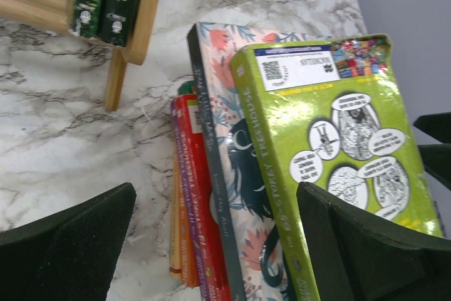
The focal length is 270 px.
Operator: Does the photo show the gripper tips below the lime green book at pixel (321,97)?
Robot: yes
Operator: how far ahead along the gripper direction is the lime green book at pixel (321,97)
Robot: 69 mm
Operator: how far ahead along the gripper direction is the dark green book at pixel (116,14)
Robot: 83 mm
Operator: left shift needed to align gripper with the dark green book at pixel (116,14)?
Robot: yes
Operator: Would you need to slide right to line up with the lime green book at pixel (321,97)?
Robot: yes
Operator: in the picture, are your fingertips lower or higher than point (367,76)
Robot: lower
